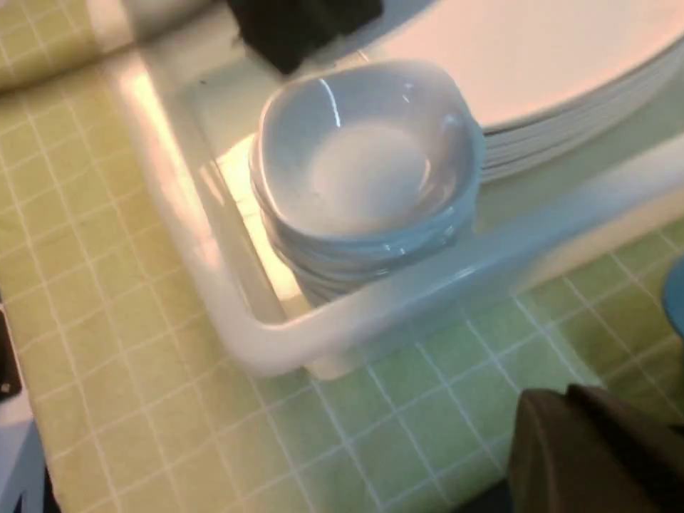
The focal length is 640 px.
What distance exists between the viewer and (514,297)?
48.1 centimetres

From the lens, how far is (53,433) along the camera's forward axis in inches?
18.58

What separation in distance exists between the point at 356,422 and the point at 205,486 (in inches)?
4.42

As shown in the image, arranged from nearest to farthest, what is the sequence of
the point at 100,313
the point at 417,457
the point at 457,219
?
the point at 457,219
the point at 417,457
the point at 100,313

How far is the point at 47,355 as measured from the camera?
0.50m

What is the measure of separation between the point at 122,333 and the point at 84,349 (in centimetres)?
3.1

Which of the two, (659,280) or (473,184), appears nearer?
(473,184)

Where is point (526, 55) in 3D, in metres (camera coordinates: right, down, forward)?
(0.138, -0.151, 0.493)

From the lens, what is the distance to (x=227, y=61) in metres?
0.63

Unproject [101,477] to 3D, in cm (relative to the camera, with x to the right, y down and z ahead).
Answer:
(-17.0, 15.6, 45.1)

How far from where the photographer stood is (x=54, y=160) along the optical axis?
606 mm

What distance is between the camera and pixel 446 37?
1.698 ft

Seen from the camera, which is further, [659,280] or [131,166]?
[131,166]

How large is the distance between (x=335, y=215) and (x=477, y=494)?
20.2 cm

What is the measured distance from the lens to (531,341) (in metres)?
0.46

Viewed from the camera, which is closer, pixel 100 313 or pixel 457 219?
pixel 457 219

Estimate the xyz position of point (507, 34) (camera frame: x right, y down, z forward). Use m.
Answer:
(0.128, -0.172, 0.509)

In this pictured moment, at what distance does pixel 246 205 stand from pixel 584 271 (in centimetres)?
27.4

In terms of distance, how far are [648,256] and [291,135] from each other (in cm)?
28.0

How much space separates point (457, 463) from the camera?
1.399ft

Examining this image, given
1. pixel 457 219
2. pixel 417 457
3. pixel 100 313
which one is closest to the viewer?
pixel 457 219

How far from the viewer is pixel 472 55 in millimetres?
503

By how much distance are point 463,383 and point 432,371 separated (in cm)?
2.3
